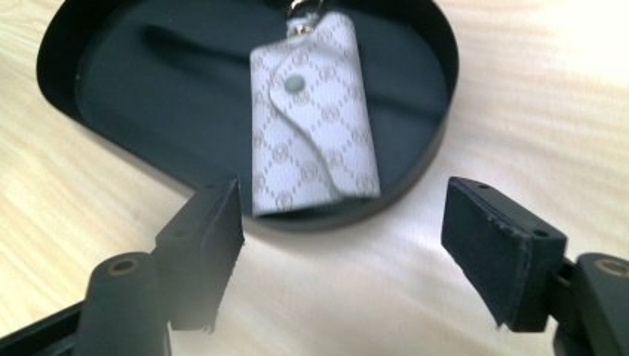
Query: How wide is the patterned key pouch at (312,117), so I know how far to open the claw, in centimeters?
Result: about 5.9 centimeters
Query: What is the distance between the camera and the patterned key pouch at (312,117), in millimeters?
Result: about 155 millimeters
